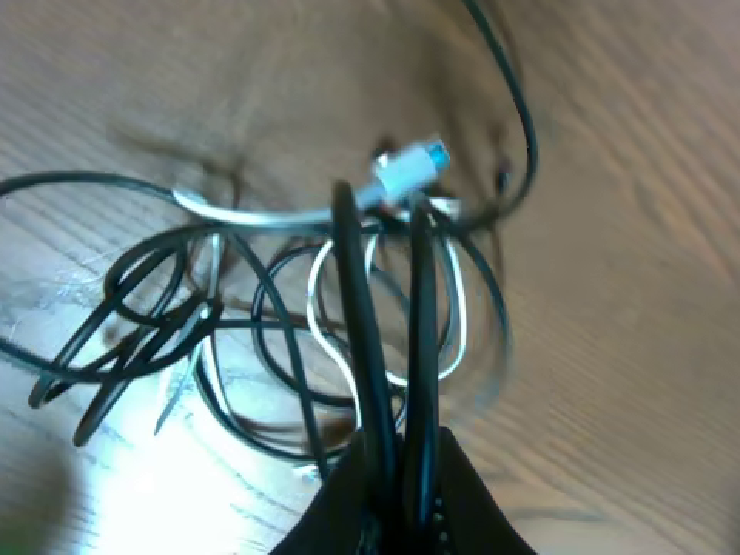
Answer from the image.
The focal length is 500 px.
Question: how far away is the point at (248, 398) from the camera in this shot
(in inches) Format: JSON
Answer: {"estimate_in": 10.6}

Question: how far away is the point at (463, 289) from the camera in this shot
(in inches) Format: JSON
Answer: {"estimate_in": 10.9}

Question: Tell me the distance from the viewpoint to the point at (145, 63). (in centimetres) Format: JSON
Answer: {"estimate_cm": 22.9}

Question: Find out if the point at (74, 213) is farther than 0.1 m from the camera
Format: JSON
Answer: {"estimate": true}

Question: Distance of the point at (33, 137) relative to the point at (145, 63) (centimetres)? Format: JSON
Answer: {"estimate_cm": 5.8}

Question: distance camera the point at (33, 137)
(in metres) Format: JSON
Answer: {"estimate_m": 0.228}

